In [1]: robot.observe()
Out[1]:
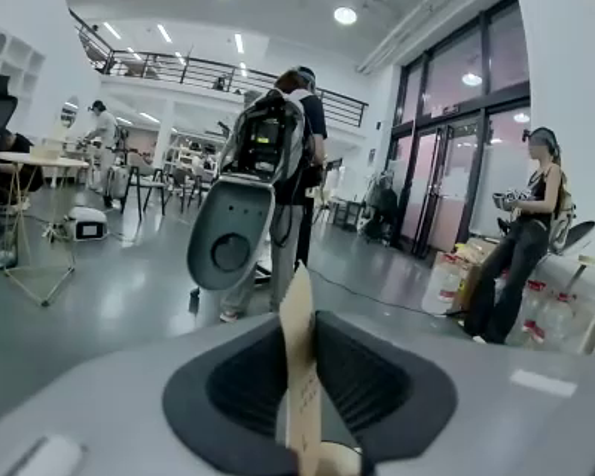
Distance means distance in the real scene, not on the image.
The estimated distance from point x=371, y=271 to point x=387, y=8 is 555cm.
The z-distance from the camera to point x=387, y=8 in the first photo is 320cm.
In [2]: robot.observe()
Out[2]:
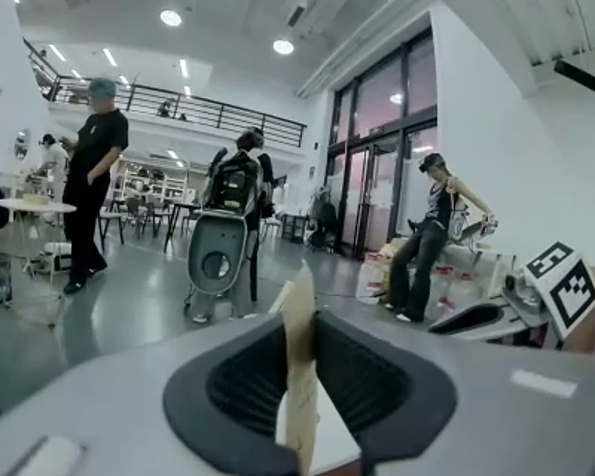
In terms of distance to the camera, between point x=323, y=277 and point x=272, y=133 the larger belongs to point x=272, y=133.
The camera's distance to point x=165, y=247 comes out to 303cm.
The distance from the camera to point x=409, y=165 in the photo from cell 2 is 335cm.
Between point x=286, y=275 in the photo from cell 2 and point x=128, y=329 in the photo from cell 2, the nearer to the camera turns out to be point x=128, y=329 in the photo from cell 2.
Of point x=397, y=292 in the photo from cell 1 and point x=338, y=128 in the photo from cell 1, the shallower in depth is point x=397, y=292 in the photo from cell 1.
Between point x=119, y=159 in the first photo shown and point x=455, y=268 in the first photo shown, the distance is 412cm.
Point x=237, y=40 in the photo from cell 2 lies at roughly 443cm from the camera.
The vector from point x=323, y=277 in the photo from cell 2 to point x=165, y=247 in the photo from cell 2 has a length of 230cm.
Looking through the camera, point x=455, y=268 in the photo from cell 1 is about 164cm away.
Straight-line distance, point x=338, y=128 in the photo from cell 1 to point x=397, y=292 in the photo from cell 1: 476cm.
